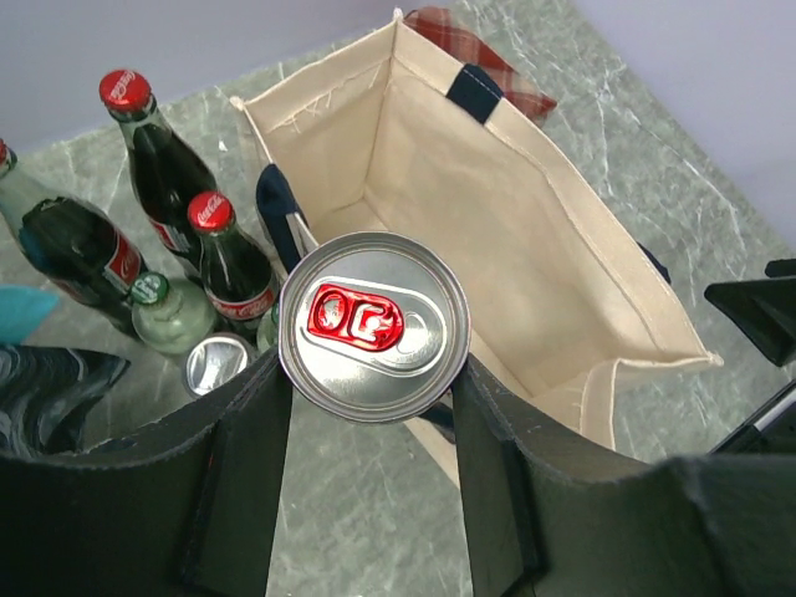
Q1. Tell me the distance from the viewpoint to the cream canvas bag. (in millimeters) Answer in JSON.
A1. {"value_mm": 412}

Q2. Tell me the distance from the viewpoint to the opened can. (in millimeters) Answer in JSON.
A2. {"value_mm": 364}

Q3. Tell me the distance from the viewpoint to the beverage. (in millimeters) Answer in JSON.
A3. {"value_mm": 129}

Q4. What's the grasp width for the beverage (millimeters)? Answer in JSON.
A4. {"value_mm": 50}

